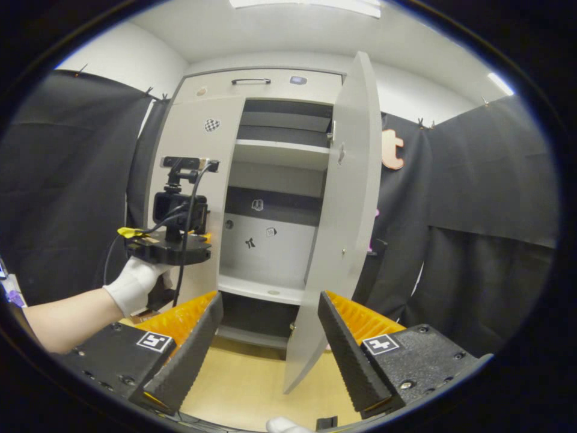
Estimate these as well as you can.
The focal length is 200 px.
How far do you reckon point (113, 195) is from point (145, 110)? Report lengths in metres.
0.653 metres

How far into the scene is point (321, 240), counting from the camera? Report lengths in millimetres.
425 millimetres

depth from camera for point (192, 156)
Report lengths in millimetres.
442 millimetres

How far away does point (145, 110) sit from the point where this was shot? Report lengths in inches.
31.1 inches

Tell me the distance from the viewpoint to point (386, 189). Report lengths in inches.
38.4 inches

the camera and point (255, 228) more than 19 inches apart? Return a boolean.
True

